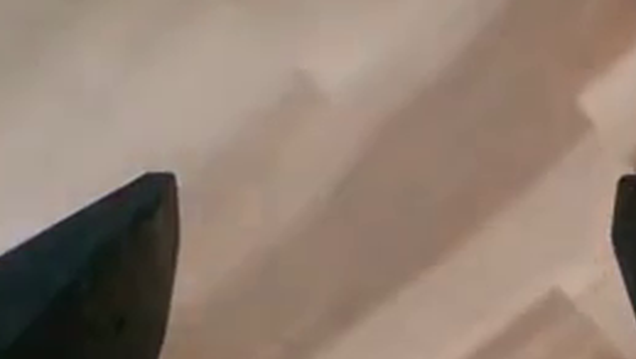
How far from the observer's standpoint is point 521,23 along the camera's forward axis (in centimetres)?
20.8

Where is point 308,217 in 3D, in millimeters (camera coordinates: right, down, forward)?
(-3, 11, 233)

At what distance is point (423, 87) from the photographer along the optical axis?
21.6 centimetres

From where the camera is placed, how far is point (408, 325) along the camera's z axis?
0.813 ft

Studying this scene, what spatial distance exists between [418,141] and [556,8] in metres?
0.052

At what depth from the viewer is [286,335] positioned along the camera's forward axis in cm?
25.0

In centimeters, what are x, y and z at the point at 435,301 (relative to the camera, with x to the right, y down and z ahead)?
(3.5, 3.6, 24.4)

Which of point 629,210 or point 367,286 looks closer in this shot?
point 629,210

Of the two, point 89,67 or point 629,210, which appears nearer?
point 629,210

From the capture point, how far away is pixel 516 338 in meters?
0.249

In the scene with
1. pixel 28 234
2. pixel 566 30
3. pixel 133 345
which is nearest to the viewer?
pixel 133 345

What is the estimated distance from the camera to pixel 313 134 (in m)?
0.223

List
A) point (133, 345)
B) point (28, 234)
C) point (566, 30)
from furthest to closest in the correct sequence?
point (28, 234), point (566, 30), point (133, 345)

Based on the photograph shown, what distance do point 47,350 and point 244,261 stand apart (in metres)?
0.169

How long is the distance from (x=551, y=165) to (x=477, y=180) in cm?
2.1

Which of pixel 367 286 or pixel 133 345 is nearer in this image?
pixel 133 345

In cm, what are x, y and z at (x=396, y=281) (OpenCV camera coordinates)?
(2.3, 3.0, 24.2)

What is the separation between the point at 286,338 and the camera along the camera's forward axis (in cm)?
25.1

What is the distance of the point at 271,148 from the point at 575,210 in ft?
0.293

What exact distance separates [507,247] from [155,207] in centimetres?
16.0

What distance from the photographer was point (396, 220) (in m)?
0.233

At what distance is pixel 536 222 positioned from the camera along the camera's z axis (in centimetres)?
23.3

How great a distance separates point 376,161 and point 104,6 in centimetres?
8.6
